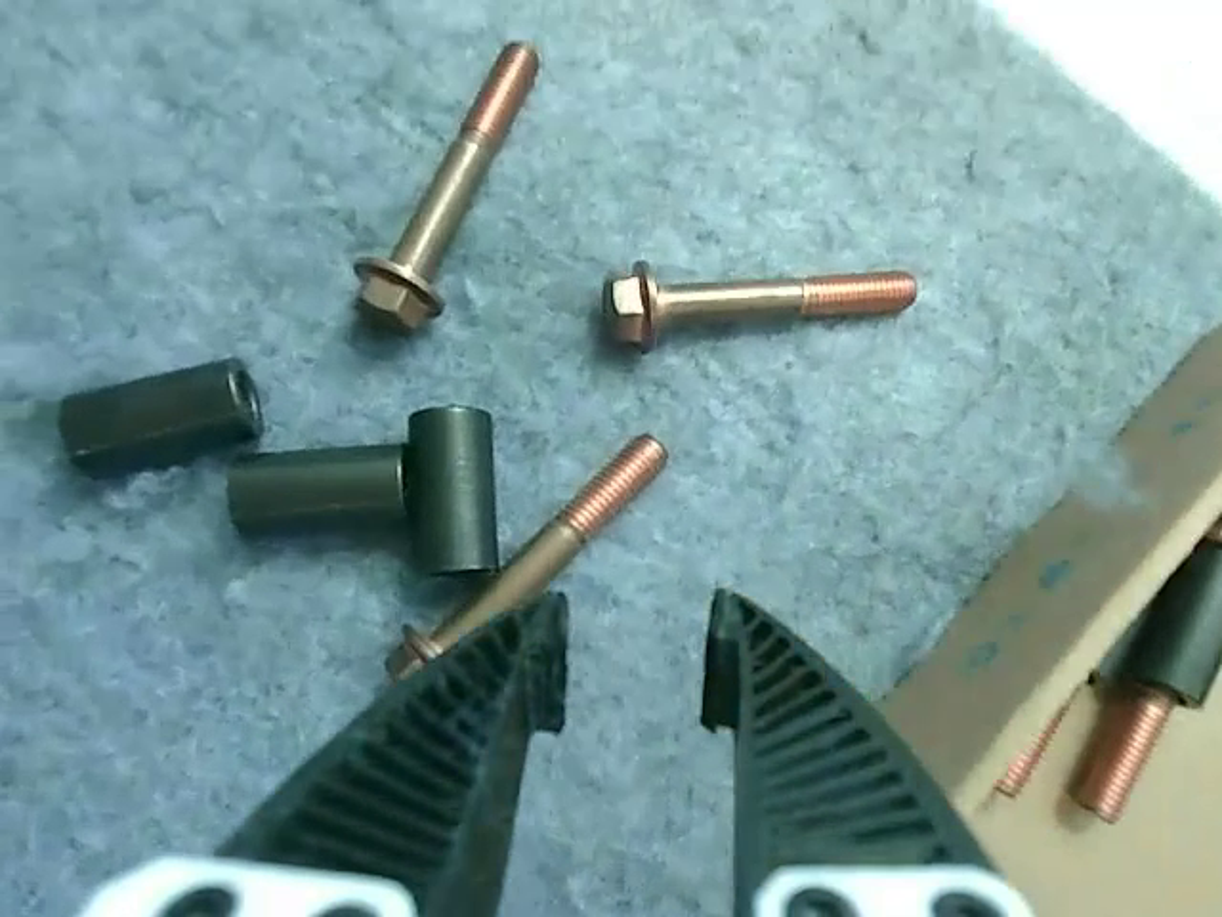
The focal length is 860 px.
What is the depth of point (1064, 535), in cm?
19.4
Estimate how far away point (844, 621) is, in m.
0.200
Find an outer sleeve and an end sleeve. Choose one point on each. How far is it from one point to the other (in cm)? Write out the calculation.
Outer sleeve: pixel (159, 419), depth ≈ 17.4 cm
End sleeve: pixel (455, 488), depth ≈ 17.8 cm
Gap in the image plane ≈ 6.0 cm
Depth gap = 17.8 − 17.4 = 0.4 cm
Distance = √(gap in the image plane² + depth gap²) = √(6.0² + 0.4²) = 6.0 cm
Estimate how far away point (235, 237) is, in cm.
19.6
